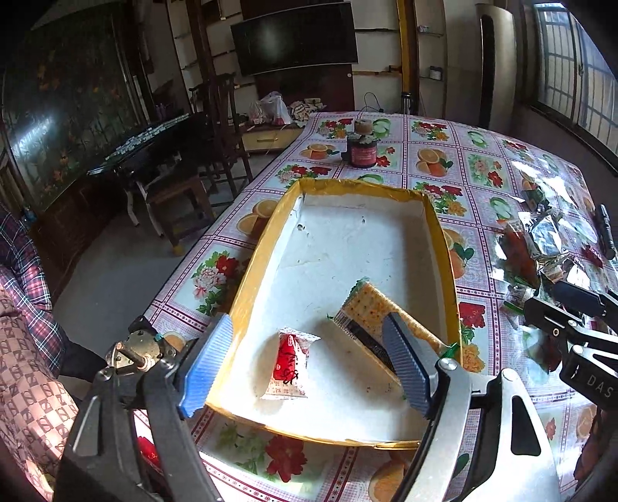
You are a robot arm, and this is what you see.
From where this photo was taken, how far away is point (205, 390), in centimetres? 7.6 centimetres.
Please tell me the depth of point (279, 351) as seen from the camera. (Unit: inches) 7.0 inches.
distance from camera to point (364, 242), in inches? 11.2 inches.
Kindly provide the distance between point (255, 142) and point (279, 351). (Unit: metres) 2.354 metres.
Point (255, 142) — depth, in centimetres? 214.7 centimetres.
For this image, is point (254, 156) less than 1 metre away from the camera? Nope.
